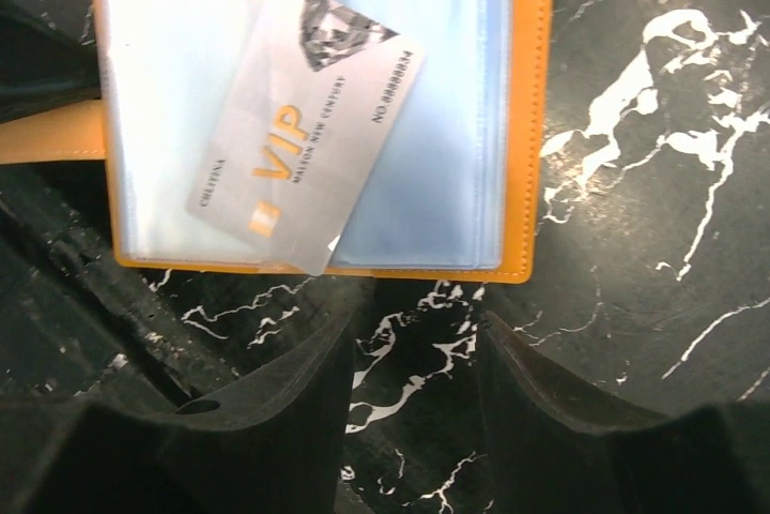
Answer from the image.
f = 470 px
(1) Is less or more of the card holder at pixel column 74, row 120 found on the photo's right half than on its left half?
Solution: Less
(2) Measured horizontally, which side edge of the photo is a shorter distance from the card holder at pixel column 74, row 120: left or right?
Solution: Left
